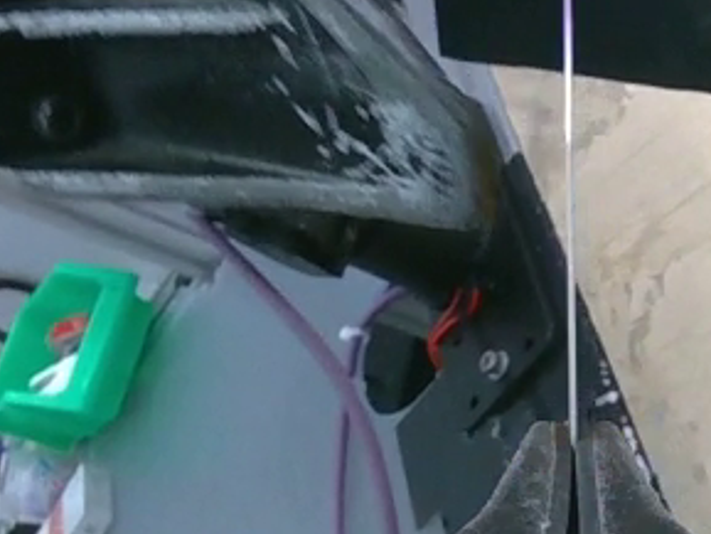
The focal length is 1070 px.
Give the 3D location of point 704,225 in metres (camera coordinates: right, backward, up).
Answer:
(0.137, -0.405, 0.017)

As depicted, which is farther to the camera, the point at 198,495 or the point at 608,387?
the point at 198,495

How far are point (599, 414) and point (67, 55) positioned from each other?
0.984 feet

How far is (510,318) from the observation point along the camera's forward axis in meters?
0.482

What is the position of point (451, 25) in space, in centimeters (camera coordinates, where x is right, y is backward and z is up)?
(1.9, -21.3, 4.7)

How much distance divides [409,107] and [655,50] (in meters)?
0.072

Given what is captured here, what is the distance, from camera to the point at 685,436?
1.227 ft

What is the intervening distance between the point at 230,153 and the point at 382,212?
2.7 centimetres

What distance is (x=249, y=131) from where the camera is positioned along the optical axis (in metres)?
0.149

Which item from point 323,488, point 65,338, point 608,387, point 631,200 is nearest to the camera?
point 608,387

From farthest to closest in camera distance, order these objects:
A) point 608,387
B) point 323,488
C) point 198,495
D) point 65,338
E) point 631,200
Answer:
1. point 65,338
2. point 198,495
3. point 323,488
4. point 631,200
5. point 608,387

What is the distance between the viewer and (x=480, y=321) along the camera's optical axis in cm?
50.3

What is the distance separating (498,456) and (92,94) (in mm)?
323

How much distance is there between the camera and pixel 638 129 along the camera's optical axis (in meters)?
0.466

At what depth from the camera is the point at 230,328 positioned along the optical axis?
79.0 cm

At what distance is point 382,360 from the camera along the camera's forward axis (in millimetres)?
561

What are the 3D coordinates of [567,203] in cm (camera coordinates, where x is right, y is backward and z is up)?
(9.7, -48.5, 2.9)

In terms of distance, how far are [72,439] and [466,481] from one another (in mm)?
533

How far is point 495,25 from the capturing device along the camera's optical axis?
20.4 centimetres

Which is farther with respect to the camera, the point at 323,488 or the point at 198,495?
the point at 198,495

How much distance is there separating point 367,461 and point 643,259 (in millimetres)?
194

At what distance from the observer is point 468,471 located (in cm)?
47.2

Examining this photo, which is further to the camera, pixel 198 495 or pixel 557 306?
pixel 198 495
